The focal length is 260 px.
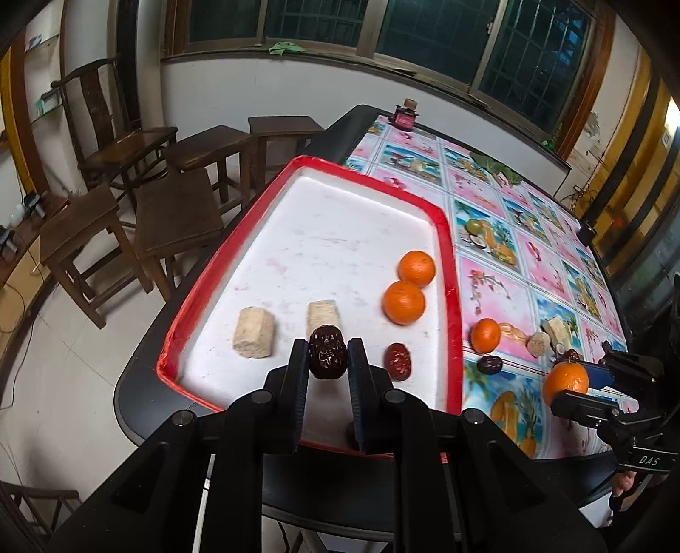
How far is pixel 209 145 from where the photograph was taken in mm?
950

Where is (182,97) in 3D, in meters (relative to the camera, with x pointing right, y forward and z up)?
(-1.012, 1.292, 1.263)

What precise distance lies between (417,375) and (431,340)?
3.9 cm

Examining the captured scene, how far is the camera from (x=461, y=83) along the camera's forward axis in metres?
1.02

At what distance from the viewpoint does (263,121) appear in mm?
1203

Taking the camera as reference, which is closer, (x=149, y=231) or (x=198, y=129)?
(x=149, y=231)

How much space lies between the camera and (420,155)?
0.51m

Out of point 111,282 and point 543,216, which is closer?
point 543,216

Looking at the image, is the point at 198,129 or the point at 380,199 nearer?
the point at 380,199

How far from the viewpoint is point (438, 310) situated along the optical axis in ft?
0.79

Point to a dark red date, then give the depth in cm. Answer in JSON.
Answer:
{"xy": [327, 352], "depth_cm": 11.7}

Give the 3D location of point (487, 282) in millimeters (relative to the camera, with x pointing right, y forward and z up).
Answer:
(208, 294, -5)

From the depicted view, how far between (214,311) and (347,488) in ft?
0.55

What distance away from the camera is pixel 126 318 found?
35.27 inches

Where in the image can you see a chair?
[114, 140]

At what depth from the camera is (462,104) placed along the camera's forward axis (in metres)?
1.03

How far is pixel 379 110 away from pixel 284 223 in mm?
660

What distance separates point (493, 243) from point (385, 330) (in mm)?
275

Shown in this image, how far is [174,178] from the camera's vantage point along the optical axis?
0.76 meters

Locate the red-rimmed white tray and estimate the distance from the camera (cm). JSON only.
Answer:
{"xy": [450, 272], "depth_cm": 25.2}
